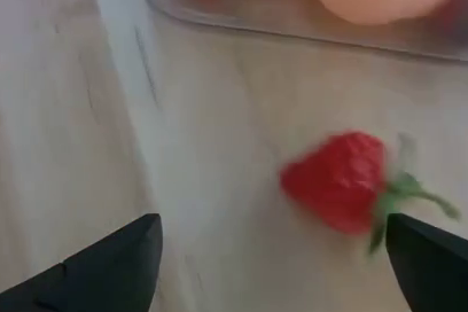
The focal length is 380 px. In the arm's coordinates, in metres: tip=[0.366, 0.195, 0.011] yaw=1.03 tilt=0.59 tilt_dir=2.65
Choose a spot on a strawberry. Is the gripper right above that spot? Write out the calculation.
Strawberry: at (334, 180)
Where the gripper would land: (284, 234)
Offset right in the picture ≈ 0.013 m
Offset up in the picture ≈ 0.014 m
Picture right, in the arm's axes = (cos(yaw), sin(yaw)) = (cos(1.03), sin(1.03)) = (0.515, 0.857)
Picture up, in the arm's axes = (-sin(yaw), cos(yaw)) = (-0.857, 0.515)
Move = offset right * picture right + offset up * picture up = 0.013 * (0.515, 0.857) + 0.014 * (-0.857, 0.515) = (-0.005, 0.018) m
Target = tip + move = (0.366, 0.195) + (-0.005, 0.018) = (0.361, 0.213) m
Length of the move = sqrt((-0.005)^2 + 0.018^2) = 0.019 m
Lined up (within 0.02 m)? 0.019 < 0.02, so yes
